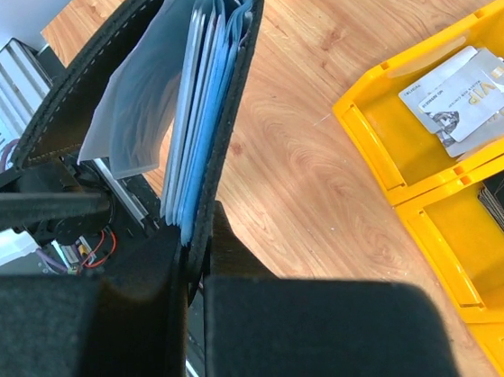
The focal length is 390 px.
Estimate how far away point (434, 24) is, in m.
0.423
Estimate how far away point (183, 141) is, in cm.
9.8
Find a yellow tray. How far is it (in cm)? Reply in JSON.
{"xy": [412, 165], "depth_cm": 40.7}
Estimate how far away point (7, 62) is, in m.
0.599
